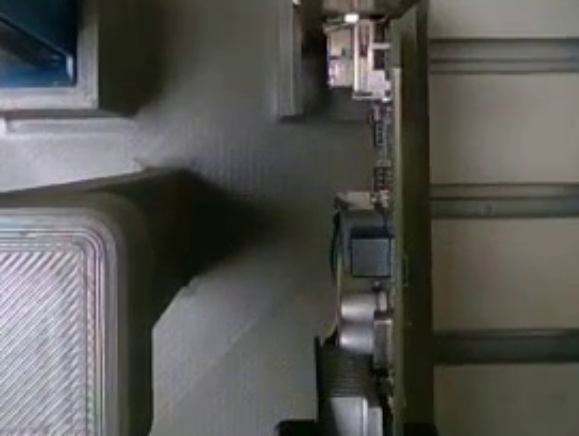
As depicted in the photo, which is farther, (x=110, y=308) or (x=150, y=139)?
(x=150, y=139)

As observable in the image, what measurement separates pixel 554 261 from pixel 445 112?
49 millimetres

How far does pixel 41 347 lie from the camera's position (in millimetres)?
79

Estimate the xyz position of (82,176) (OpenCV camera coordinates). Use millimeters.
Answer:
(-53, -11, 217)

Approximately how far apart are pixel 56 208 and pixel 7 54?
0.320ft

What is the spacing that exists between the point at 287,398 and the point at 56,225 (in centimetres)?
15.2

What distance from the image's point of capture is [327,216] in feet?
0.718

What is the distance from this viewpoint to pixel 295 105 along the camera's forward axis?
18.0cm

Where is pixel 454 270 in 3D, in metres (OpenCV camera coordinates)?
(0.043, 0.013, 0.225)

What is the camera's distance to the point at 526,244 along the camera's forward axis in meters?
0.224

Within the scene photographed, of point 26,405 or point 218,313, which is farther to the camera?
point 218,313

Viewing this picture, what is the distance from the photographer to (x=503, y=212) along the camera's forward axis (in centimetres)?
22.4

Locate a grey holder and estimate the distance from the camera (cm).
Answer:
(216, 95), 21.6 cm

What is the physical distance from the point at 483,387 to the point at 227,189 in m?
0.085

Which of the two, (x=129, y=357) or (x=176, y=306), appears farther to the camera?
(x=176, y=306)

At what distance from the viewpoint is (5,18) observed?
0.457 feet

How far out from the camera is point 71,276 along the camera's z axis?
0.258 ft

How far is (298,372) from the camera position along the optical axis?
222 millimetres

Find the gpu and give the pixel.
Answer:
(402, 223)
